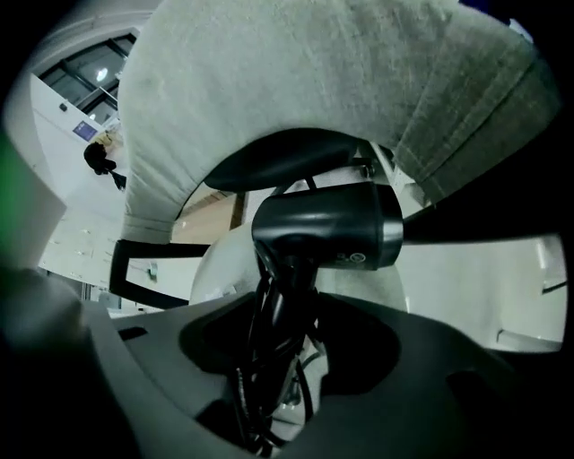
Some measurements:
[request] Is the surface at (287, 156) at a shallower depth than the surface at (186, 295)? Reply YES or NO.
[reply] YES
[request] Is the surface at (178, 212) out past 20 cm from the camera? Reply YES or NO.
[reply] YES
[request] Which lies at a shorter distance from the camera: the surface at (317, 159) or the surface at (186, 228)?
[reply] Pretty sure it's the surface at (317, 159).
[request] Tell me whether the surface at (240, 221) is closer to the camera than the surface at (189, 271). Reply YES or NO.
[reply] YES
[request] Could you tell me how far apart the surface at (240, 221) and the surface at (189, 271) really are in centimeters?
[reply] Roughly 72.5 cm.
